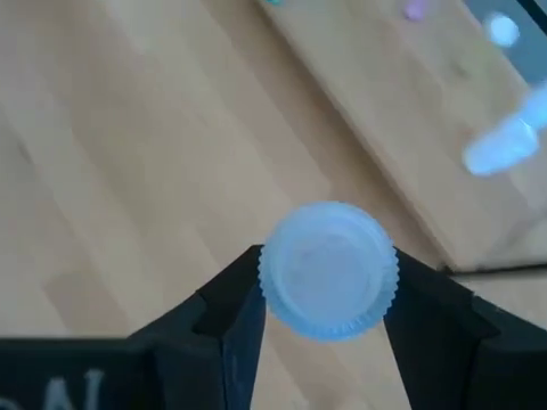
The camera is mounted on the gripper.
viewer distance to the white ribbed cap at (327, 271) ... 8.3 cm
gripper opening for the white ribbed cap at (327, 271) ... 3.2 cm
